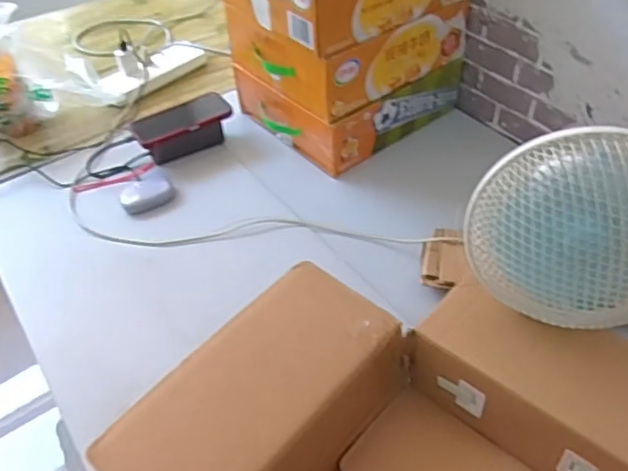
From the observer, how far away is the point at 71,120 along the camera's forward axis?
3.699 ft

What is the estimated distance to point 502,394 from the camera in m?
0.59

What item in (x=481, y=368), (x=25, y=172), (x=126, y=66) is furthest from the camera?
(x=126, y=66)

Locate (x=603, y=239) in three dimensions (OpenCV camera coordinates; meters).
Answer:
(0.244, 0.003, 0.497)

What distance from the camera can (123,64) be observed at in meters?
1.17

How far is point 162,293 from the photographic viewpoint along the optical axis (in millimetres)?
826

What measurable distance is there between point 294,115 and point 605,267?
1.861 feet

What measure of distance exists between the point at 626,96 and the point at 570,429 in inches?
19.64

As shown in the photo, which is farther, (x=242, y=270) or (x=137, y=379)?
(x=242, y=270)

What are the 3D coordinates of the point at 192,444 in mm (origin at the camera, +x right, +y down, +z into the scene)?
(-107, 184, 535)

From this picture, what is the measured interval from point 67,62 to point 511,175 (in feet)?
3.07

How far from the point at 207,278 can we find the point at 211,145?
0.29 m

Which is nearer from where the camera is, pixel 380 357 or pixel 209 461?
pixel 209 461

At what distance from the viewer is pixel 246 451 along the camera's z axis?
1.761 feet

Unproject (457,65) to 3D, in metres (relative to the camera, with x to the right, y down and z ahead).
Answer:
(0.248, -0.293, 1.012)

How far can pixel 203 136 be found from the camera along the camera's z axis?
1.01 meters

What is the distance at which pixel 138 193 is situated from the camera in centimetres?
95.2

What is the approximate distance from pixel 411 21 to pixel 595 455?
64.1cm

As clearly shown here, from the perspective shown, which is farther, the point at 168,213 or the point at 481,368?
the point at 168,213

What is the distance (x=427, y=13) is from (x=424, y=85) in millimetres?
125

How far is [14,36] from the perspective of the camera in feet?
3.56

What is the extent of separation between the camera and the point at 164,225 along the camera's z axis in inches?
35.74

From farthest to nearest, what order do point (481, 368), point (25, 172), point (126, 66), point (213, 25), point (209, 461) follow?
point (213, 25)
point (126, 66)
point (25, 172)
point (481, 368)
point (209, 461)
